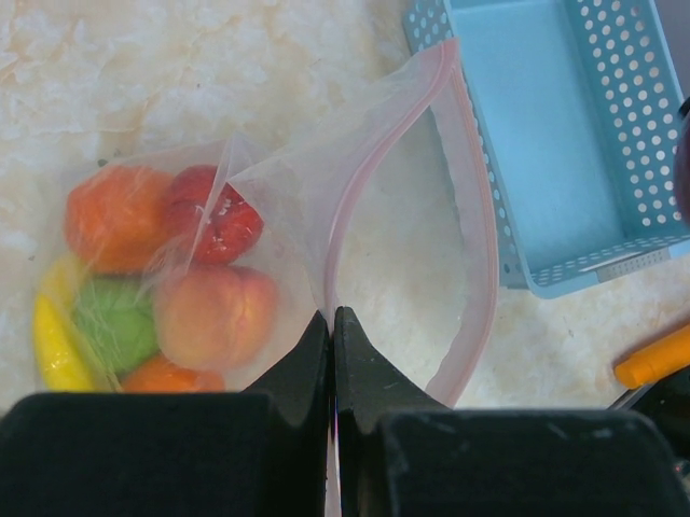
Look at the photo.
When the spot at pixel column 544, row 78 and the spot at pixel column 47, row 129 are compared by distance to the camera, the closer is the spot at pixel column 47, row 129.
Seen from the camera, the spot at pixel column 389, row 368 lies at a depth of 95 millimeters.
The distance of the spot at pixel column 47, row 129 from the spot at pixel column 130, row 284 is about 154 millimeters.
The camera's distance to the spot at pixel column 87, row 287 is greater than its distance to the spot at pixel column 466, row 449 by 268 millimeters.
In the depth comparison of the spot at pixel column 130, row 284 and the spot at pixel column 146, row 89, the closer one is the spot at pixel column 130, row 284.
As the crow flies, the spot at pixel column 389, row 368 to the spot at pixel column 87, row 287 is 271 millimeters.
